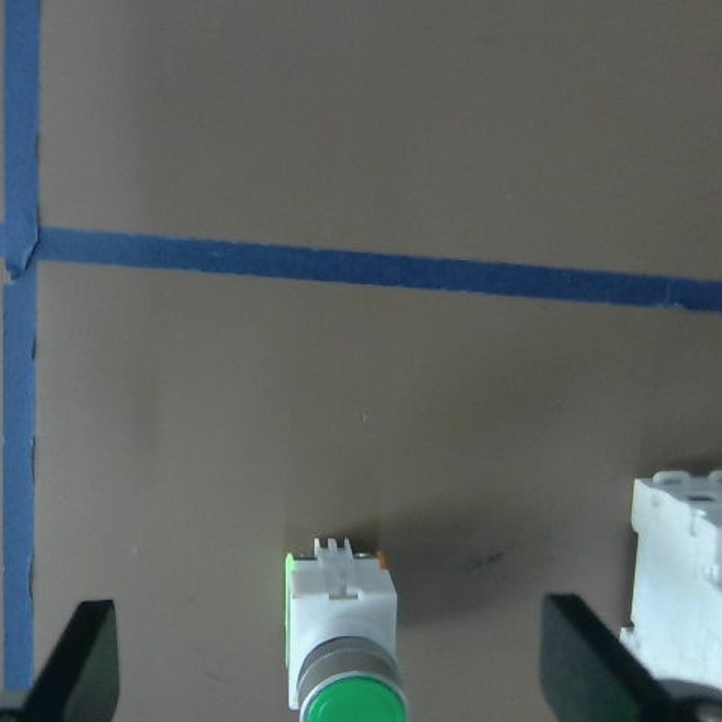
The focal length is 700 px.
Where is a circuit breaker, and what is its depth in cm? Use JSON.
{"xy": [695, 587], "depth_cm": 19.1}
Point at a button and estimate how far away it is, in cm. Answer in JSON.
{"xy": [343, 649], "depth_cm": 17.6}
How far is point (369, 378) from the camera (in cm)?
21.3
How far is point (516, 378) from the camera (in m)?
0.214
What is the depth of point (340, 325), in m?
0.210
